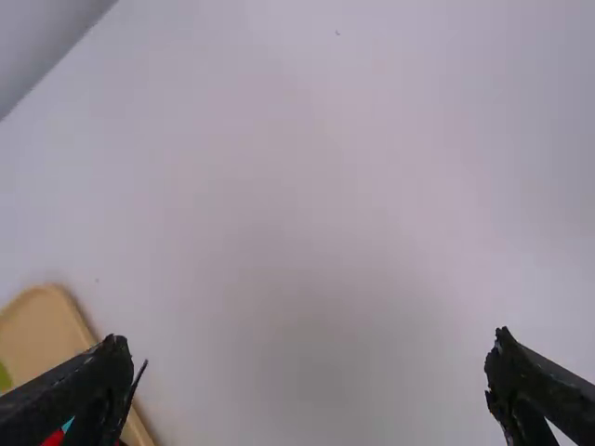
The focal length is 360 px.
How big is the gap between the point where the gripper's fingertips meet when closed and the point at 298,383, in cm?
15.8

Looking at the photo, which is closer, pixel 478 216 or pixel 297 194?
pixel 478 216

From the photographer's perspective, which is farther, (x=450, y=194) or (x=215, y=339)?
(x=215, y=339)

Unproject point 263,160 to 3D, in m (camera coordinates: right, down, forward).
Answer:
(-0.030, -0.047, 0.259)

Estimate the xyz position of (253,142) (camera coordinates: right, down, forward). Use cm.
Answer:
(-3.8, -6.1, 26.2)

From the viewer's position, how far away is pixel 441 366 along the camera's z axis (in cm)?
21.7

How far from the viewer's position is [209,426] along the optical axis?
0.249 m

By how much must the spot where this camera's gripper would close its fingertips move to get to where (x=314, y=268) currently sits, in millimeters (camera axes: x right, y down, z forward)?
(6, -6, 147)

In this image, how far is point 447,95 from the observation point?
0.760ft

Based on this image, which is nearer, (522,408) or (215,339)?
(522,408)

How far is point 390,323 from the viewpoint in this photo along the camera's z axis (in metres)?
0.227

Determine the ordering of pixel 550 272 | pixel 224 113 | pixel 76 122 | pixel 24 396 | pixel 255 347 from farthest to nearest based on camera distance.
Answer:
pixel 76 122 > pixel 224 113 > pixel 255 347 > pixel 550 272 > pixel 24 396

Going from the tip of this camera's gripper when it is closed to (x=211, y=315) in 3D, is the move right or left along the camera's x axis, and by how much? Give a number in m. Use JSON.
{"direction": "left", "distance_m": 0.067}

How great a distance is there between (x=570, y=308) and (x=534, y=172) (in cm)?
8.1

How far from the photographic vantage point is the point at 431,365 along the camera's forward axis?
0.219 m

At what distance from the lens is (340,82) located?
0.821ft

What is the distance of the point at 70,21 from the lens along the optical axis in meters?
0.324

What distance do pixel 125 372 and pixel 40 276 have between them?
27.0 cm

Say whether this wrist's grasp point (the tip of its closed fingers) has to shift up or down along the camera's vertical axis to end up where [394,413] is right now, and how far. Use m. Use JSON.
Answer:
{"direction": "down", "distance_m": 0.080}

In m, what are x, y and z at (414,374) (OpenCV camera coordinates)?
(0.066, 0.091, 0.221)

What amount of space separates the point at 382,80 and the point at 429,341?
172 mm

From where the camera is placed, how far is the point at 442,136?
9.06 inches

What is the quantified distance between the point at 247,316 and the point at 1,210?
0.250 m

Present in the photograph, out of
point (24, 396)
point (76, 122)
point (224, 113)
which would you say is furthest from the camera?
point (76, 122)

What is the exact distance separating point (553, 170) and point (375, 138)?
0.107m

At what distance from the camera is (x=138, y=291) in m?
0.274
